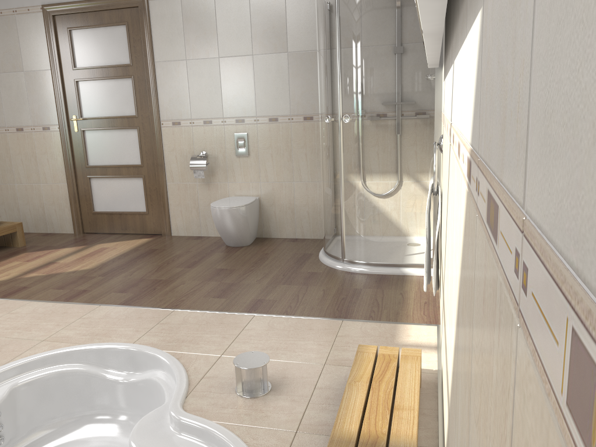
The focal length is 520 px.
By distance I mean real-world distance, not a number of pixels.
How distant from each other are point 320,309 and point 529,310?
2.72m

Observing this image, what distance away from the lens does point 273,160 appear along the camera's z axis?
446 centimetres

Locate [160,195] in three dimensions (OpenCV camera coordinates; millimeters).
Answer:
(-1280, -257, 4799)

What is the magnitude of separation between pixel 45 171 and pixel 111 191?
0.72m

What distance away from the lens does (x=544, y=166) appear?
0.23m

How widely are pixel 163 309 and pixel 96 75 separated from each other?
270cm

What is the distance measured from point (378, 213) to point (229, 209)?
1.27 meters

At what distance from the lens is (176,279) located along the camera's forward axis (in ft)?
11.8

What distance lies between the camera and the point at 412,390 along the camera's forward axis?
182 centimetres

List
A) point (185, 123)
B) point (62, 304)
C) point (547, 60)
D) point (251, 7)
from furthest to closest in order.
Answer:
point (185, 123) > point (251, 7) > point (62, 304) > point (547, 60)

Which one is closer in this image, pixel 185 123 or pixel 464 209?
pixel 464 209

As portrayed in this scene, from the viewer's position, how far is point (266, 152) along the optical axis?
4.46 m

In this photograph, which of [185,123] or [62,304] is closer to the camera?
[62,304]

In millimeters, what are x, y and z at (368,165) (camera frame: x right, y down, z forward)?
(461, -385, 3396)

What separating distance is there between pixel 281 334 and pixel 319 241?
1869 millimetres

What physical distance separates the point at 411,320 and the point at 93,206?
3539 mm

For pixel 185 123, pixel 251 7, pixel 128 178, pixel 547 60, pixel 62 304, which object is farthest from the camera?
pixel 128 178

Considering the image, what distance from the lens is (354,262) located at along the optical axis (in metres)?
3.60

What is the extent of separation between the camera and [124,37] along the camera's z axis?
4.58 m

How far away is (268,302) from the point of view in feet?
10.1

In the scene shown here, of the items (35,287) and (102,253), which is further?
(102,253)

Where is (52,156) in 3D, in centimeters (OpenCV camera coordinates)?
(-238, -65, 500)

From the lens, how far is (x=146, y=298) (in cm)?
325
